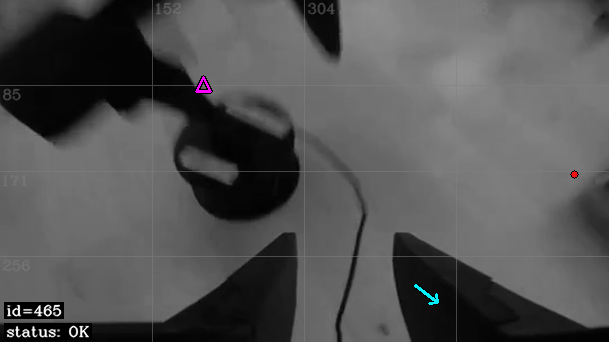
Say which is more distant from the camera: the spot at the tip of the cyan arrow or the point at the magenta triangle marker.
the point at the magenta triangle marker
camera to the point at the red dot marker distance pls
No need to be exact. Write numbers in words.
twenty-two centimetres
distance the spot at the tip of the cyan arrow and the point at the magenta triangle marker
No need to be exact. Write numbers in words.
twenty-six centimetres
